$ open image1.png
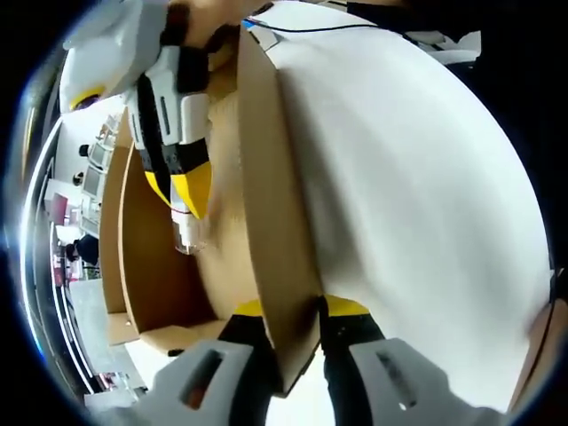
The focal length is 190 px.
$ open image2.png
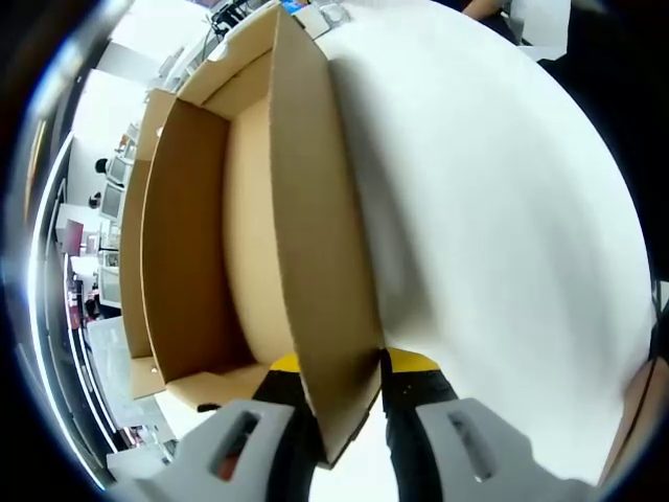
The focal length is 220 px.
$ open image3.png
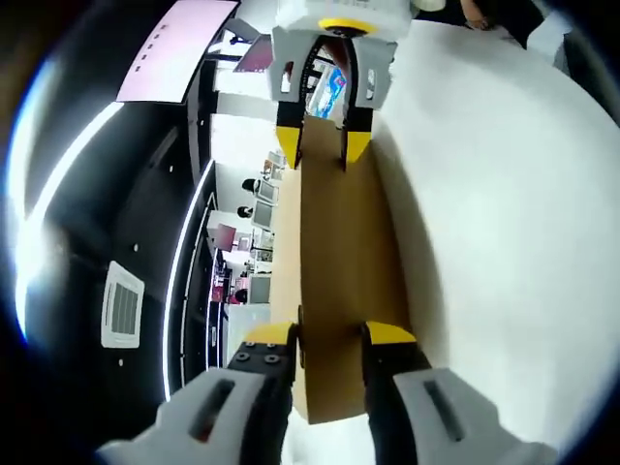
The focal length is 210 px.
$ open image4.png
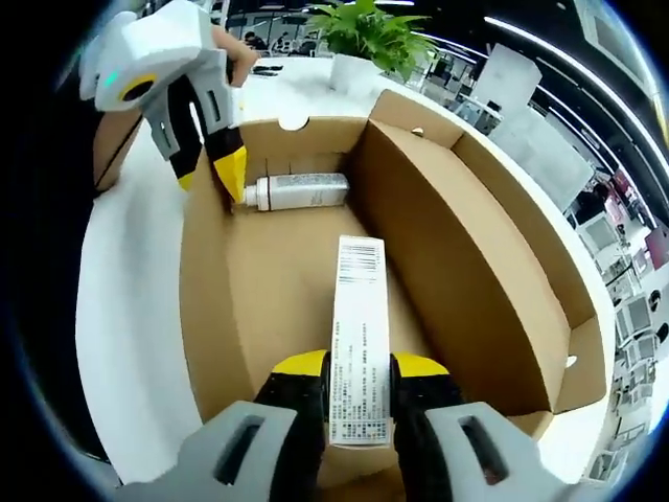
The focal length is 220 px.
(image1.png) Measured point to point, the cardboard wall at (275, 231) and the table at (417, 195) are 104 mm apart.
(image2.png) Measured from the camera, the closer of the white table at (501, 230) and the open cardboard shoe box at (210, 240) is the white table.
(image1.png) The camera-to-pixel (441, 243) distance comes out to 106 mm.
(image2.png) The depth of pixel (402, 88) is 133 mm.
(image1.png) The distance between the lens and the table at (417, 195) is 118 mm.
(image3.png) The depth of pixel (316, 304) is 118 mm.
